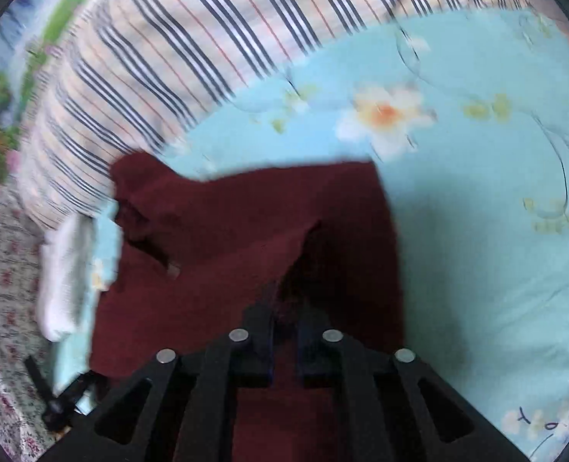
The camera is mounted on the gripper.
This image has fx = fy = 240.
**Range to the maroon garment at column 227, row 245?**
About 21.6 centimetres

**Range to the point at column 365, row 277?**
About 14.2 centimetres

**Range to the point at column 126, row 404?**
About 4.3 centimetres

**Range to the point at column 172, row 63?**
About 26.9 centimetres

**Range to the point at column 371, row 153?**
About 19.5 centimetres

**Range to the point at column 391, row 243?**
About 14.8 centimetres

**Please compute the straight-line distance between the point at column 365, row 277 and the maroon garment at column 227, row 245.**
About 12.9 centimetres

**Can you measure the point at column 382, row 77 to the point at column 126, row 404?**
About 33.1 centimetres

